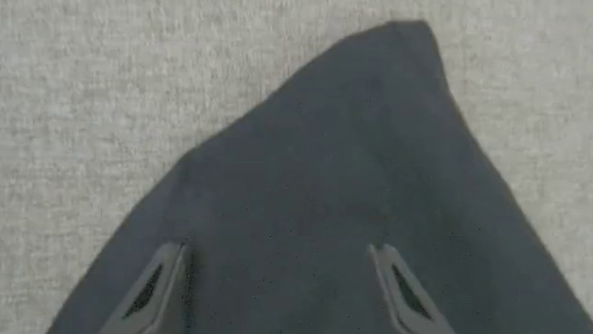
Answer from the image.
Estimate how far the spot at pixel (217, 135) lies from the spot at pixel (411, 291) in the physical scene. (Unit: cm) Number only.
=> 6.7
Quick one: the spot at pixel (411, 291) or the spot at pixel (519, 181), which is farther out from the camera?
=> spot at pixel (519, 181)
Give an estimate of the distance between the spot at pixel (519, 181) and the spot at pixel (197, 197). (Unit: cm) Number only.
=> 10.9
distance from camera to the spot at pixel (217, 135)? (Unit: cm) Number only.
=> 12.8
What distance separates the spot at pixel (277, 259) from the camera? (Unit: cm) Number only.
=> 12.6
What's the range from the camera to the spot at pixel (386, 115)? (Unit: cm) Number only.
=> 14.3
